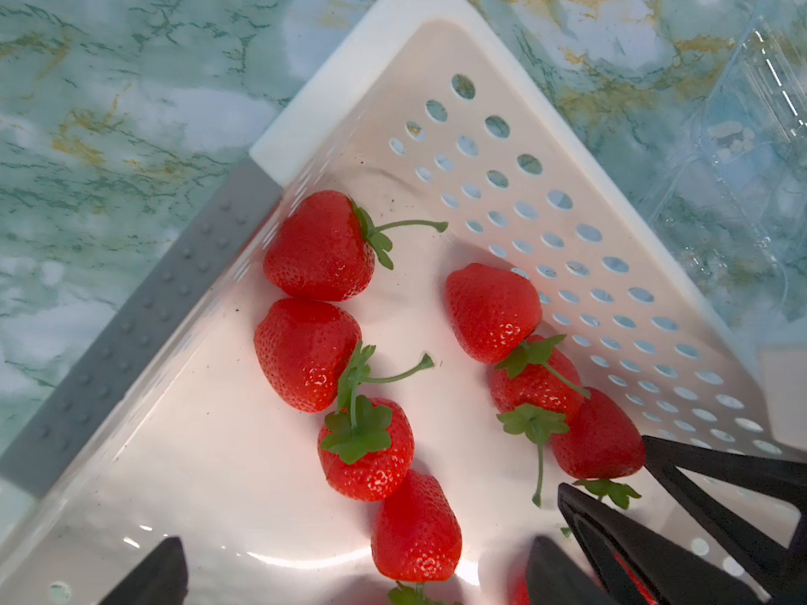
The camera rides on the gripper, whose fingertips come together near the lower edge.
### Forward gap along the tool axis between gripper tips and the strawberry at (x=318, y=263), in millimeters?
85 mm

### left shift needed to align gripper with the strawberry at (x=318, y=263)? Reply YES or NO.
YES

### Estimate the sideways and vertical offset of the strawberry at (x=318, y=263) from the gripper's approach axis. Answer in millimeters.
left: 11 mm; up: 37 mm

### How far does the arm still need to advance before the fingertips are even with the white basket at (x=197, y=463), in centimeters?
7.1 cm

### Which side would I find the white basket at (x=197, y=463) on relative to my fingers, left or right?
left

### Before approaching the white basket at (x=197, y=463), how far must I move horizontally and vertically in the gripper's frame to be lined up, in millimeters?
left: 63 mm; down: 41 mm

